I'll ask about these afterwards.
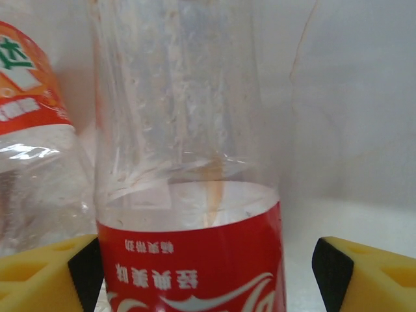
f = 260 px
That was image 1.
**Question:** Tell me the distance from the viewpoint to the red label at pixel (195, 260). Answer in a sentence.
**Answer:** Looking through the camera, the red label at pixel (195, 260) is about 62 millimetres away.

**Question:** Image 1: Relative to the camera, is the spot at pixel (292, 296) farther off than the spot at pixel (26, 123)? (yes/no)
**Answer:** Yes

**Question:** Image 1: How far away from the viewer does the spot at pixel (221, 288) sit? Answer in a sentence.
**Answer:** The distance between the lens and the spot at pixel (221, 288) is 64 millimetres.

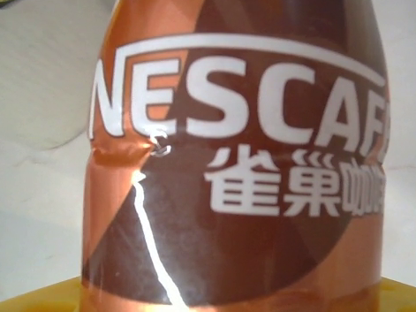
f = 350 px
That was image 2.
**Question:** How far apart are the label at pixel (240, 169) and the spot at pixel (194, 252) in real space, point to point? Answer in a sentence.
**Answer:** The distance from the label at pixel (240, 169) to the spot at pixel (194, 252) is 15 millimetres.

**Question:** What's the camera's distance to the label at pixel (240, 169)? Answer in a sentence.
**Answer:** The camera depth at the label at pixel (240, 169) is 54 millimetres.

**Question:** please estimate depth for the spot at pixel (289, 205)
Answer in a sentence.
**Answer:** From where the picture was taken, the spot at pixel (289, 205) is about 55 millimetres away.

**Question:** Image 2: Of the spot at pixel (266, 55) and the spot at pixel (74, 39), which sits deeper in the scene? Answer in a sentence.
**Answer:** Of the spot at pixel (266, 55) and the spot at pixel (74, 39), the camera is farther from the spot at pixel (74, 39).

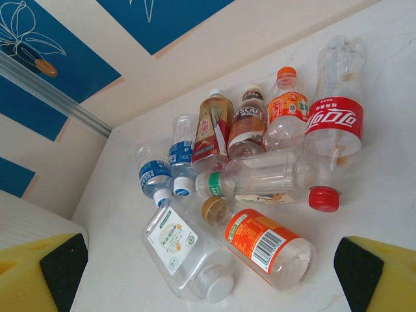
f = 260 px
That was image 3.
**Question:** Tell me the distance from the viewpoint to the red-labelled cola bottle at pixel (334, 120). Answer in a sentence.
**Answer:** The red-labelled cola bottle at pixel (334, 120) sits 283 millimetres from the camera.

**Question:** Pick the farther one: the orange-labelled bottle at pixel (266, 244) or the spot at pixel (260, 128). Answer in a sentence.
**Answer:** Between the orange-labelled bottle at pixel (266, 244) and the spot at pixel (260, 128), the more distant from the lens is the spot at pixel (260, 128).

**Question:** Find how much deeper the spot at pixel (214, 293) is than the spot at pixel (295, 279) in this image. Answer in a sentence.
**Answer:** The range offset of the spot at pixel (214, 293) beyond the spot at pixel (295, 279) is 42 millimetres.

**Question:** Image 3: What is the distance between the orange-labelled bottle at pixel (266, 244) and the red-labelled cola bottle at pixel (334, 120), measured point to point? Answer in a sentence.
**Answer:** The red-labelled cola bottle at pixel (334, 120) lies at a distance from the orange-labelled bottle at pixel (266, 244) of about 156 millimetres.

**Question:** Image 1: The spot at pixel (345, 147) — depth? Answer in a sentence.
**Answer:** The depth of the spot at pixel (345, 147) is 107 millimetres.

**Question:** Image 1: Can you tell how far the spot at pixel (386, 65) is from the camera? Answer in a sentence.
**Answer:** The distance between the camera and the spot at pixel (386, 65) comes out to 101 millimetres.

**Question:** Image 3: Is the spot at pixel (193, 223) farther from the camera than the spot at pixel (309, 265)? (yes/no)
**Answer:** Yes

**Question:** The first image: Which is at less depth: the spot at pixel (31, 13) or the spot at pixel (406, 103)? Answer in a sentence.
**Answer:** Of the spot at pixel (31, 13) and the spot at pixel (406, 103), nearest the camera position is the spot at pixel (406, 103).

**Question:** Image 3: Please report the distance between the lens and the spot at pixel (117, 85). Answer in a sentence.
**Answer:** From the lens, the spot at pixel (117, 85) is about 713 millimetres away.

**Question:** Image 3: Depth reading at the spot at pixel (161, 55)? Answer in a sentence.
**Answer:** The z-distance from the camera to the spot at pixel (161, 55) is 592 millimetres.

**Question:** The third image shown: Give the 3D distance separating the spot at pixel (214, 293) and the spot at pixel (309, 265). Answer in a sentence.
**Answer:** The spot at pixel (309, 265) lies at a distance from the spot at pixel (214, 293) of about 113 millimetres.

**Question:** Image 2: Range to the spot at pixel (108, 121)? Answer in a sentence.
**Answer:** The camera is separated from the spot at pixel (108, 121) by 64 millimetres.

